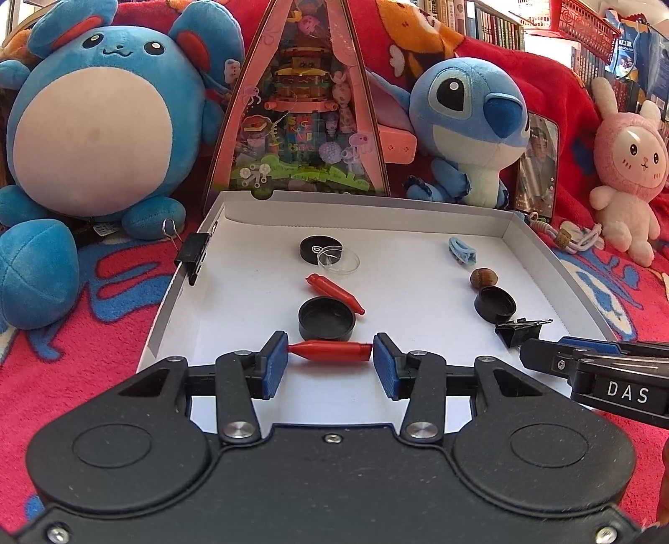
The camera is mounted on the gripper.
Prompt: Which of the spot at pixel 118,255 or the spot at pixel 455,427 is the shorter distance from the camera?
A: the spot at pixel 118,255
B: the spot at pixel 455,427
Response: B

Prompt: checking depth order, the spot at pixel 328,42 or the spot at pixel 484,162 nearer the camera?
A: the spot at pixel 484,162
B: the spot at pixel 328,42
Response: B

Prompt: As seen in the photo, which lies farther from the camera: the spot at pixel 207,152 or the spot at pixel 164,107?
A: the spot at pixel 207,152
B: the spot at pixel 164,107
Response: A

Prompt: Where along the depth axis is the spot at pixel 220,306, counting from the camera?
A: 12.9 centimeters
B: 19.0 centimeters
C: 8.7 centimeters
D: 28.1 centimeters
Response: B

